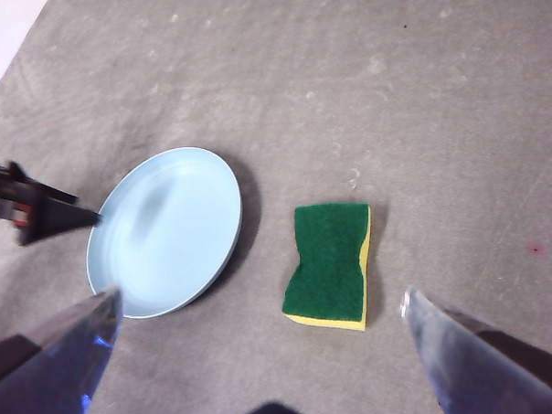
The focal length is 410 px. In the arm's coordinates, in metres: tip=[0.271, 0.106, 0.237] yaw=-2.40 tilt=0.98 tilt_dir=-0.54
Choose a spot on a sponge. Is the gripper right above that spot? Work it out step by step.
Sponge: at (327, 287)
Where the gripper would land: (380, 397)
Gap right in the picture ≈ -0.025 m
Gap up in the picture ≈ 0.077 m
Picture right, in the arm's axes = (cos(yaw), sin(yaw)) = (cos(-2.40), sin(-2.40)) = (-0.737, -0.675)
Picture up, in the arm's axes = (-sin(yaw), cos(yaw)) = (0.675, -0.737)
Move = gap right × picture right + gap up × picture up = -0.025 × (-0.737, -0.675) + 0.077 × (0.675, -0.737) = (0.070, -0.040) m
Goal = tip + move = (0.271, 0.106) + (0.070, -0.040) = (0.341, 0.066) m
Distance to move = √(0.070² + (-0.040)²) = 0.081 m
Lined up (within 0.02 m)? 0.081 ≥ 0.02, so no
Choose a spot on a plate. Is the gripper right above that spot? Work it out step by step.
Plate: at (163, 241)
Where the gripper would land: (380, 397)
Gap right in the picture ≈ -0.218 m
Gap up in the picture ≈ 0.171 m
Picture right, in the arm's axes = (cos(yaw), sin(yaw)) = (cos(-2.40), sin(-2.40)) = (-0.737, -0.675)
Picture up, in the arm's axes = (-sin(yaw), cos(yaw)) = (0.675, -0.737)
Move = gap right × picture right + gap up × picture up = -0.218 × (-0.737, -0.675) + 0.171 × (0.675, -0.737) = (0.276, 0.021) m
Goal = tip + move = (0.271, 0.106) + (0.276, 0.021) = (0.547, 0.127) m
Distance to move = √(0.276² + 0.021²) = 0.277 m
Lined up (within 0.02 m)? 0.277 ≥ 0.02, so no
